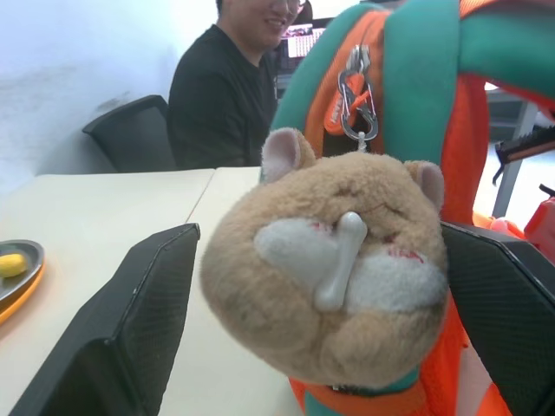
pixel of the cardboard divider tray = No cardboard divider tray visible
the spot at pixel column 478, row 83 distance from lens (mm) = 125
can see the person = Y
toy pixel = column 334, row 261
